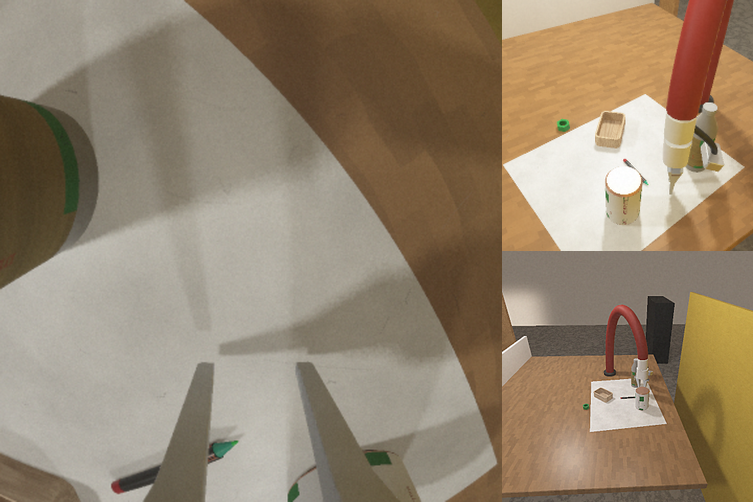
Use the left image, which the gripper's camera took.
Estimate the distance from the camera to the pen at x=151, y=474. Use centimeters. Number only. 13.1
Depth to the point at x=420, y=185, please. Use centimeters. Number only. 10.3
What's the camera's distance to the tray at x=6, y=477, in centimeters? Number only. 12.4
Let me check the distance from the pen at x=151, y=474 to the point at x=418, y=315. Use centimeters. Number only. 15.6
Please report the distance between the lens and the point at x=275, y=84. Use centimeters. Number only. 9.2
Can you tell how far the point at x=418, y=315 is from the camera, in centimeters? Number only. 11.8
